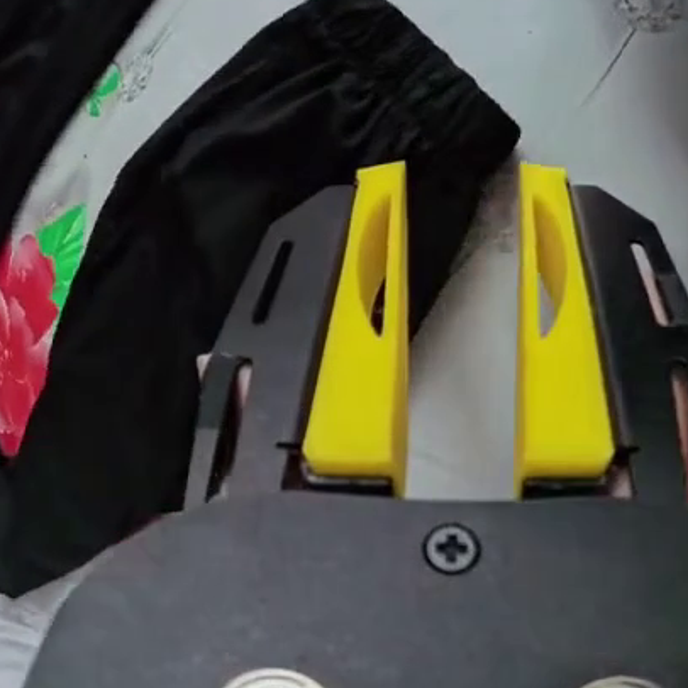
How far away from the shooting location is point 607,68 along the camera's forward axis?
6.49 inches

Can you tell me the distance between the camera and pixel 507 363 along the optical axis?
20.8cm

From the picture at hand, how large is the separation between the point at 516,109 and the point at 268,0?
16.1 cm

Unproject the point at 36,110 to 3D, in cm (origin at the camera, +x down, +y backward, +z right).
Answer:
(-15.9, -31.0, -25.4)

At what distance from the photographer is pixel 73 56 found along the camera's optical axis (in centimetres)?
28.7

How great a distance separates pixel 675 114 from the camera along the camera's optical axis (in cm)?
15.8

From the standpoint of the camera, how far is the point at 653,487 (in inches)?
2.34

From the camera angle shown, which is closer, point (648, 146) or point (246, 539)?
point (246, 539)

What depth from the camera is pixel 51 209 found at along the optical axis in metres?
0.318

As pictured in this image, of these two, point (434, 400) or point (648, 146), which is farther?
point (434, 400)

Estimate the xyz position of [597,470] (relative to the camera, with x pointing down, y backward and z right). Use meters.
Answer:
(0.020, -0.063, 0.035)

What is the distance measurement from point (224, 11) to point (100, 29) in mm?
114

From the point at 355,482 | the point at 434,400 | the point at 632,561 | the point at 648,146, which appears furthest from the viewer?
the point at 434,400

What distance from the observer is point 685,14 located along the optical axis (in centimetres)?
14.4

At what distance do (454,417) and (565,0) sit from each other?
8.17 inches

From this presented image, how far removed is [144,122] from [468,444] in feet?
0.870

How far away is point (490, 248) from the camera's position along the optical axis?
201 millimetres

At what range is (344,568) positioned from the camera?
2.17 inches

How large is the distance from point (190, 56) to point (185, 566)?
0.286 meters

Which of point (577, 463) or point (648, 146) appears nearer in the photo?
point (577, 463)

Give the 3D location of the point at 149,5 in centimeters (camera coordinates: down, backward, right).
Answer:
(-21.7, -26.0, -14.7)

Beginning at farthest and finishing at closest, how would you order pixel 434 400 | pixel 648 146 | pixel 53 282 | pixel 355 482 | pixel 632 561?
1. pixel 53 282
2. pixel 434 400
3. pixel 648 146
4. pixel 355 482
5. pixel 632 561
